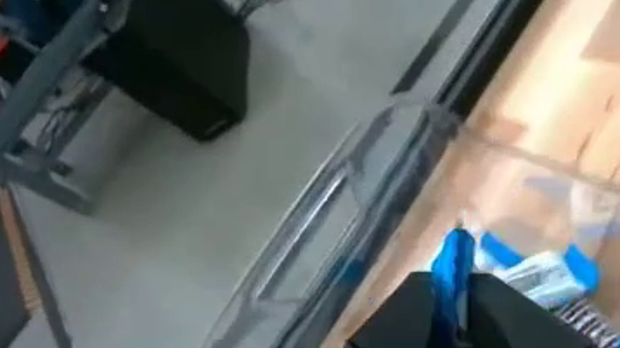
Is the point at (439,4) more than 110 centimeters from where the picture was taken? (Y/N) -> Y
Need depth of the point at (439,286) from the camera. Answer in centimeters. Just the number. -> 9.6
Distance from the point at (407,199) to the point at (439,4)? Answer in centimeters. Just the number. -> 170.5
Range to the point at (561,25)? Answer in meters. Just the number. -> 0.359
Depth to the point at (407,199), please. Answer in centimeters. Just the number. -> 36.5
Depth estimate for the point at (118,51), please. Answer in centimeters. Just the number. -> 213.1
